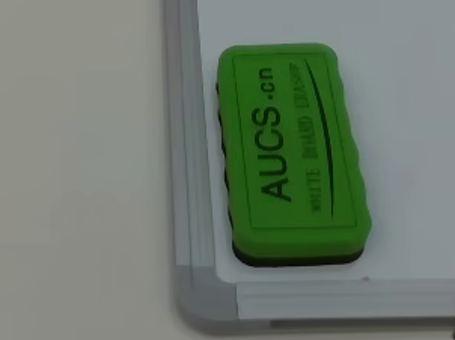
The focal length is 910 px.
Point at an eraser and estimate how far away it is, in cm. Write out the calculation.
Pixel: (296, 184)
Opposite edges: (227, 163), (354, 146)
Size in the image = √((354 − 227)² + (163 − 146)²) = 128 px
True size ≈ 5.9 cm
Depth = focal length × true size ÷ size in the image = 910 × 5.9 ÷ 128 = 41.9 cm
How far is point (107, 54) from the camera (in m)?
0.485
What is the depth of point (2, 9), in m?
0.502
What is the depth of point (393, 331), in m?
0.390
